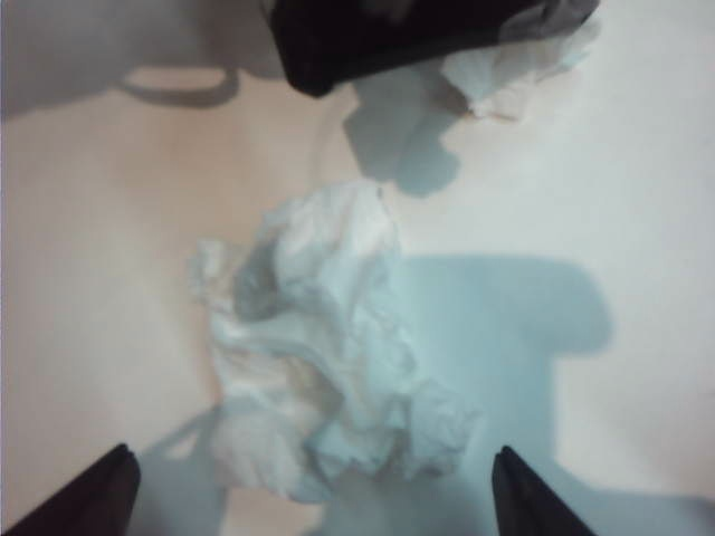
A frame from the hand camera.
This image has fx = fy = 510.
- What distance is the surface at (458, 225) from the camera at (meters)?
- 0.145 m
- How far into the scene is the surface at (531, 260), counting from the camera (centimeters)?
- 13.6 cm
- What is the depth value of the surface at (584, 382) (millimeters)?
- 123 mm
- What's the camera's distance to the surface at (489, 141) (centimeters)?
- 15.1 cm
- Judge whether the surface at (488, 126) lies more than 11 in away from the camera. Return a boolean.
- false
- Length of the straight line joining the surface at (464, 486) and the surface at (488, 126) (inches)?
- 4.0 in
